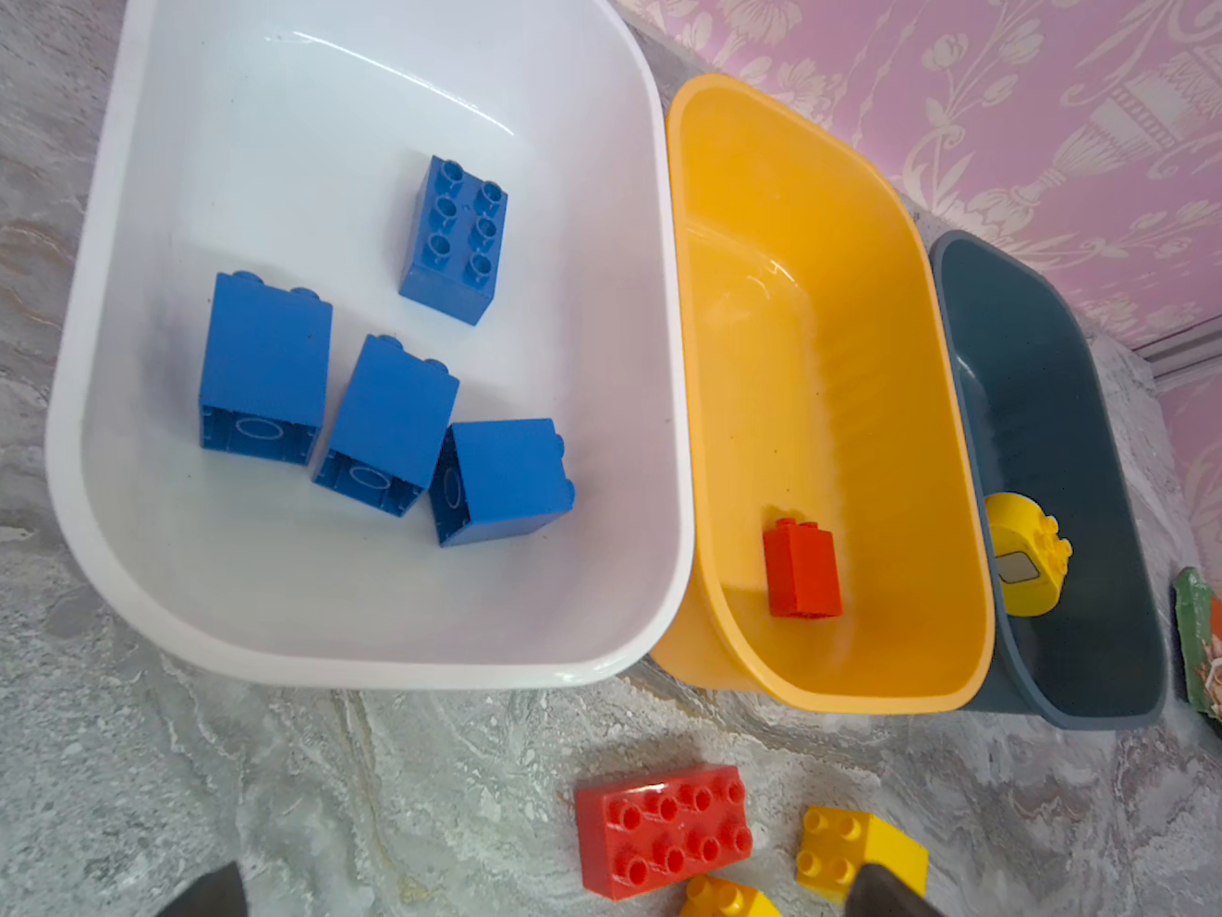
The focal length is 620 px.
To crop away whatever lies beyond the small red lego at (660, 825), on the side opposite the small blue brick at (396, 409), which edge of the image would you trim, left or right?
Right.
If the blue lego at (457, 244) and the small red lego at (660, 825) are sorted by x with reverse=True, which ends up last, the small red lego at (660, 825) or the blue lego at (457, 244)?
The blue lego.
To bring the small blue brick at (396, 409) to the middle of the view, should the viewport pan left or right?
Left.
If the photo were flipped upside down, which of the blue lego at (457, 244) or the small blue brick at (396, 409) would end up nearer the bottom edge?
The blue lego.
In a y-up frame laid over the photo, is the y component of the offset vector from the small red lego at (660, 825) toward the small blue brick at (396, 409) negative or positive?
Positive.
